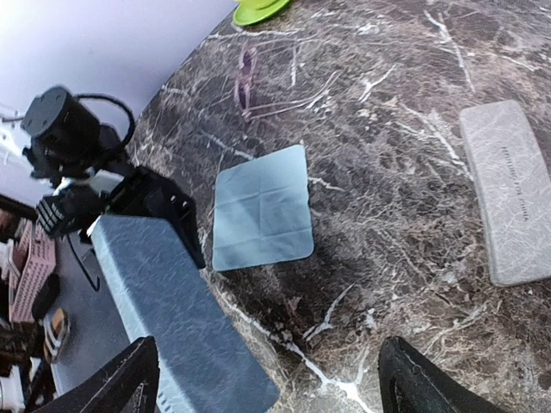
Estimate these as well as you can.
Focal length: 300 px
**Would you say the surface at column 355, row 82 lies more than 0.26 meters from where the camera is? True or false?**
true

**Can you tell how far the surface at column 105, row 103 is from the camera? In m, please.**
0.619 meters

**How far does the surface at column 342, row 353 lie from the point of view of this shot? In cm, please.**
24.2 centimeters

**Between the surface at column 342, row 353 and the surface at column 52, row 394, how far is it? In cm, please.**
73.1 centimeters

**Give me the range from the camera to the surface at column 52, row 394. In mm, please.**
494 millimeters

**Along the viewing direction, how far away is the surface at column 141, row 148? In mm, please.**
570 millimeters

